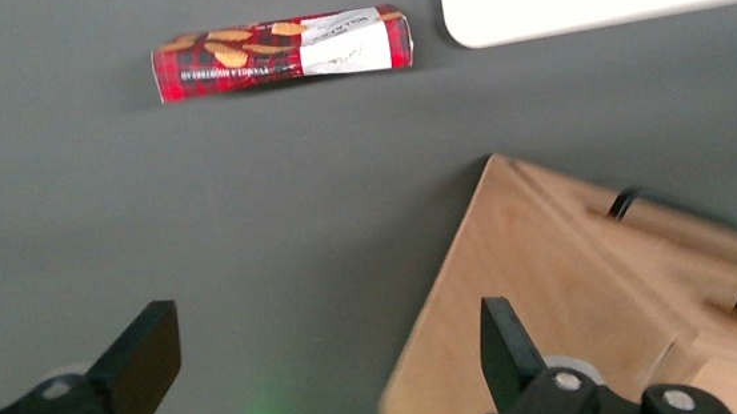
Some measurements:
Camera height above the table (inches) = 20.6
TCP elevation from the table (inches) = 15.1
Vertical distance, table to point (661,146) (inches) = 0.0
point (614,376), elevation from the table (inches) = 11.6
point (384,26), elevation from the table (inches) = 3.9
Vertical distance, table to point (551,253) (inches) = 7.3
